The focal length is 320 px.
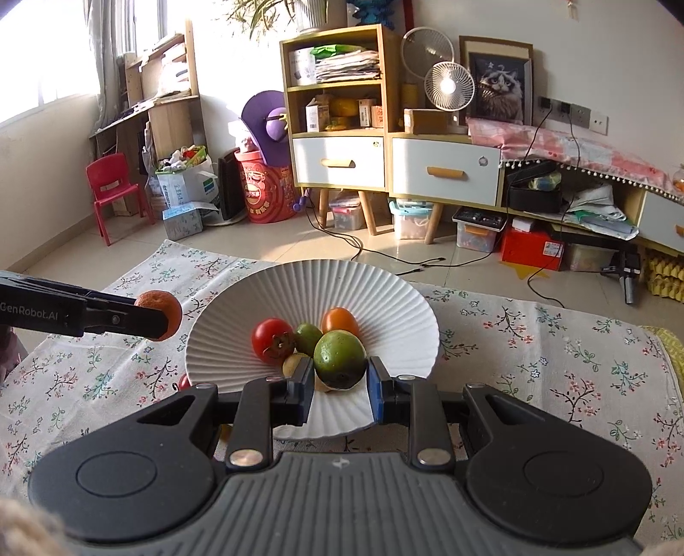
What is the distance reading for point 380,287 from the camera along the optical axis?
30.2 cm

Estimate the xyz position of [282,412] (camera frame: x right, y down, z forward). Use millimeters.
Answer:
(-18, 39, 95)

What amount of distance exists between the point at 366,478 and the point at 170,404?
55 mm

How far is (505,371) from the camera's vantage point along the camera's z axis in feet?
0.783

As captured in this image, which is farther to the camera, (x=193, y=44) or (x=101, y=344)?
(x=193, y=44)

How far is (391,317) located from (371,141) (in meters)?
0.870

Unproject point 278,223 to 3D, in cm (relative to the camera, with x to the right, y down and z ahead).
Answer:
(-26.4, -29.4, 135.9)

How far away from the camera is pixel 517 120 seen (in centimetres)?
90.9

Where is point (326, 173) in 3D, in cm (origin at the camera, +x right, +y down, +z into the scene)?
(-4.7, -43.1, 110.9)

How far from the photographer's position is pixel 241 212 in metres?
1.432

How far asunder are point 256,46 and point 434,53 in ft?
2.763

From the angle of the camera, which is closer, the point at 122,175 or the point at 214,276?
the point at 214,276

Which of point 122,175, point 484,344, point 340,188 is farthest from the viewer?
point 122,175

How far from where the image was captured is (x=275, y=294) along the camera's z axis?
31.3cm

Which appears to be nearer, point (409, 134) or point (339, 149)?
point (409, 134)

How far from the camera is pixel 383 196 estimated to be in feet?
3.840

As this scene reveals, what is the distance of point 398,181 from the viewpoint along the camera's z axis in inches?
39.80

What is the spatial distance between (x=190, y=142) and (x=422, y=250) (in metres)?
1.459

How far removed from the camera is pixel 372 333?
27.6 centimetres

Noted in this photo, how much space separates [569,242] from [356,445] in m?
1.019

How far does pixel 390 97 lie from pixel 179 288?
2.912ft

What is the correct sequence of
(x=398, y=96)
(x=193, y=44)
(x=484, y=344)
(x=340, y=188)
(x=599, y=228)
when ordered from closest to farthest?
(x=484, y=344) < (x=599, y=228) < (x=398, y=96) < (x=340, y=188) < (x=193, y=44)

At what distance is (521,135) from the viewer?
781 mm
